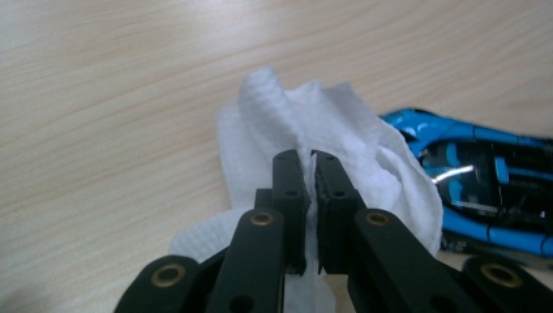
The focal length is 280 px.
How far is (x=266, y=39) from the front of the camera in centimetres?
19.4

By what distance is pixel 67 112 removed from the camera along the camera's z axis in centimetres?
15.9

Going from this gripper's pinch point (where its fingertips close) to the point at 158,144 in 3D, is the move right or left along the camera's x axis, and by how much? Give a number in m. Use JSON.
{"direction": "left", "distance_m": 0.074}

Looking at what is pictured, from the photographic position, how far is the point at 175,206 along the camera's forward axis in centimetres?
14.1

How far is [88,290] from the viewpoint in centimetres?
12.3

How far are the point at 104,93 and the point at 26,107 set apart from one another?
4.1 cm

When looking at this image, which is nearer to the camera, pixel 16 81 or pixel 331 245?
pixel 331 245

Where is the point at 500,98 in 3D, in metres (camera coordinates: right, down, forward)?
(0.150, -0.039, 0.188)

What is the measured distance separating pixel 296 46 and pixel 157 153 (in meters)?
0.115

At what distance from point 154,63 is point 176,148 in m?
0.063

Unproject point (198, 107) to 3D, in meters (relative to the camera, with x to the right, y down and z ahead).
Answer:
(-0.046, -0.029, 0.167)

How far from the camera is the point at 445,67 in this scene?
0.196 metres

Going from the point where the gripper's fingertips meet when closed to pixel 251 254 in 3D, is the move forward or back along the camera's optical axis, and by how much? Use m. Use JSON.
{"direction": "back", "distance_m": 0.054}

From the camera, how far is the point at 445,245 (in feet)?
0.412

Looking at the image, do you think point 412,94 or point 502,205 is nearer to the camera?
point 502,205

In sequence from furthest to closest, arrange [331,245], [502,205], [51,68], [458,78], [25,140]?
[458,78] > [51,68] > [25,140] > [502,205] > [331,245]

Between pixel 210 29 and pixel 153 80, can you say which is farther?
pixel 210 29

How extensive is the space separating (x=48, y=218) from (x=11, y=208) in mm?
19

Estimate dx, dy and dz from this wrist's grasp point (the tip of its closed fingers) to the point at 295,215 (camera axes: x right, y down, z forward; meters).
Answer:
(-0.005, 0.009, -0.037)

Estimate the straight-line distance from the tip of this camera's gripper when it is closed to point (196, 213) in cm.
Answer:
6.0

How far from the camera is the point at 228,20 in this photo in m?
0.199

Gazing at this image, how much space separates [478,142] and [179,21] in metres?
0.196

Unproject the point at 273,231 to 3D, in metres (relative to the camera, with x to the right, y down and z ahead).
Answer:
(-0.001, 0.017, 0.066)

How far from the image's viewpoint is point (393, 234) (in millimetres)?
65

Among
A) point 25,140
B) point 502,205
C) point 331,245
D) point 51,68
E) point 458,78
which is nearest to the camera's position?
point 331,245

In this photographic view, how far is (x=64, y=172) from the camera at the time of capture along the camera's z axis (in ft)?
0.473

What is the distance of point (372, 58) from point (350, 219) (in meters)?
0.153
